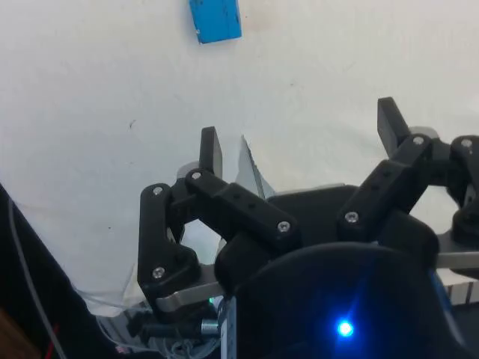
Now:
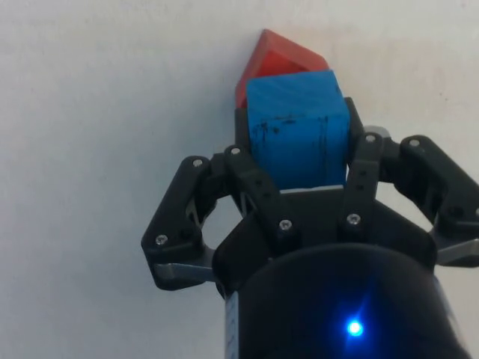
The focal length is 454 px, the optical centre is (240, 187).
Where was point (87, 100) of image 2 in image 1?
out of view
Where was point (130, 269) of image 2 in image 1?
out of view
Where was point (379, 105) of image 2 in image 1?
out of view
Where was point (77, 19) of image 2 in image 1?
out of view
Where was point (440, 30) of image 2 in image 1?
out of view
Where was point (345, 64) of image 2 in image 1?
out of view
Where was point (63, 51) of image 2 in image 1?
out of view
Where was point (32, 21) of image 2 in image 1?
out of view
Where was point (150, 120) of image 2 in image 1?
out of view
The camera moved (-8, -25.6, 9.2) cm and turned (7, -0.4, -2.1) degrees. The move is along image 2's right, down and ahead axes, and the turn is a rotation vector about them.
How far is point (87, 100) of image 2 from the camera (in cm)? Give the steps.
Match in image 1: out of view, so can't triangulate
Depth by eye ≈ 35.0 cm
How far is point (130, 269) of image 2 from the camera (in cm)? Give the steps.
Match in image 1: out of view, so can't triangulate
Depth by eye ≈ 44.5 cm
